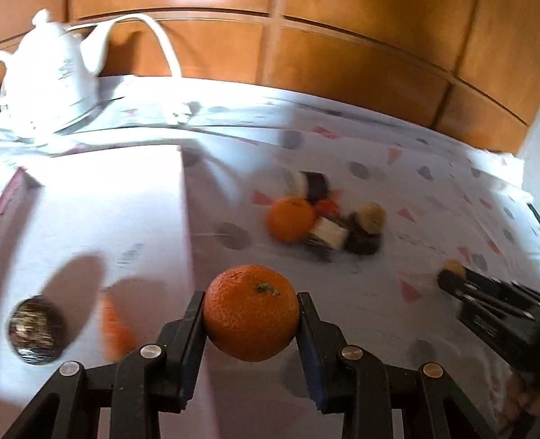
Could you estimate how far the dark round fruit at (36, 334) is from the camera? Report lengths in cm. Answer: Estimated at 10.8 cm.
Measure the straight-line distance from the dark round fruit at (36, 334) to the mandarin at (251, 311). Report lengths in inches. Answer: Estimated: 5.3 in.
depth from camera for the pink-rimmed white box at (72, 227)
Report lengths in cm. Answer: Somewhere near 19.7 cm.
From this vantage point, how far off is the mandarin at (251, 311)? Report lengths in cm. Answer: 9.3 cm or so.
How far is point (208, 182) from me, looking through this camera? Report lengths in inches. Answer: It's about 10.7 in away.
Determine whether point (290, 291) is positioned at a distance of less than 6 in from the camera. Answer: Yep
